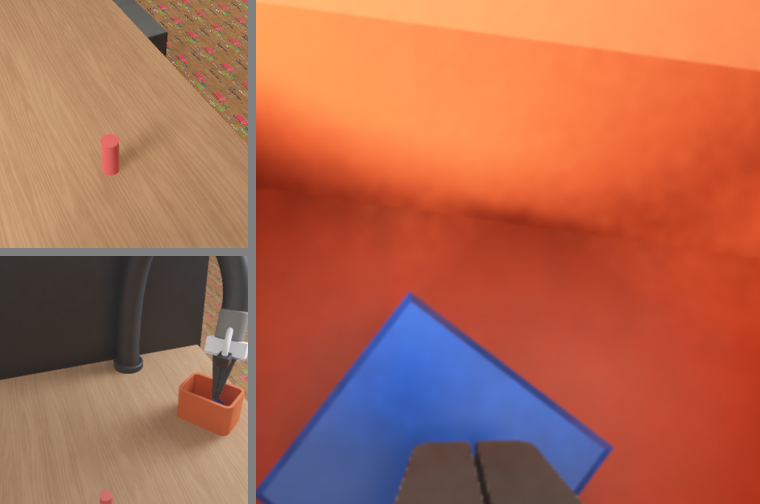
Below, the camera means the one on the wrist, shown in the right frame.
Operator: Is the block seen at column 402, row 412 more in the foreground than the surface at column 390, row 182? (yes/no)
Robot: Yes
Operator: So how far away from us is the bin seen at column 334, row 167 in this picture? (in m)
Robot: 0.142 m
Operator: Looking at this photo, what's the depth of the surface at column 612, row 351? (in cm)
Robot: 16.7 cm
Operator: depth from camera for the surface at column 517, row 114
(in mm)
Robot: 107 mm
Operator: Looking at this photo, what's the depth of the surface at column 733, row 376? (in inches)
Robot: 6.6 in
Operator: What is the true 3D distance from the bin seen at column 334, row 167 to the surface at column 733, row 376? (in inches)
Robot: 3.4 in
